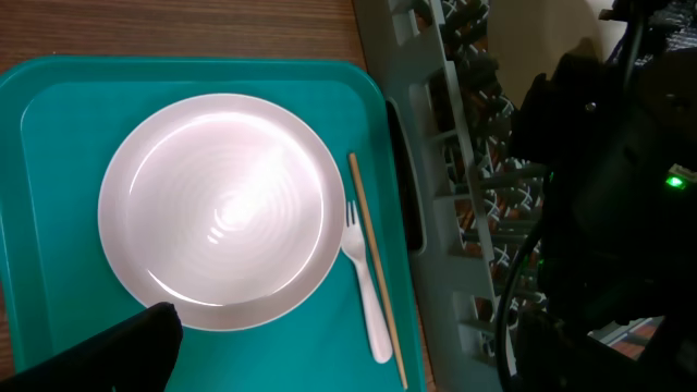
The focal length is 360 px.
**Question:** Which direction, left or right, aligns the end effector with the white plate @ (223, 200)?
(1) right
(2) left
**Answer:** (2)

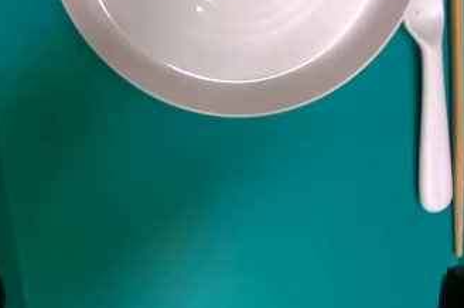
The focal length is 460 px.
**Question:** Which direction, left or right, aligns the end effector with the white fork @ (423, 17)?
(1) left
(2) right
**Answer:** (2)

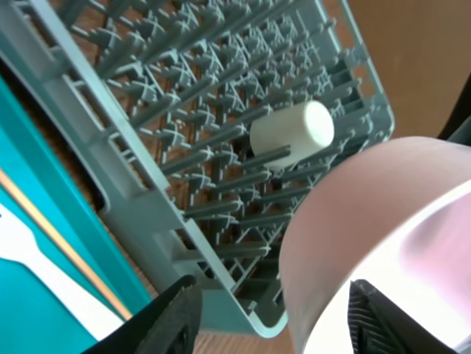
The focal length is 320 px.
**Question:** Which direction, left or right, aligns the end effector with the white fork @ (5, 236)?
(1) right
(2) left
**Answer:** (2)

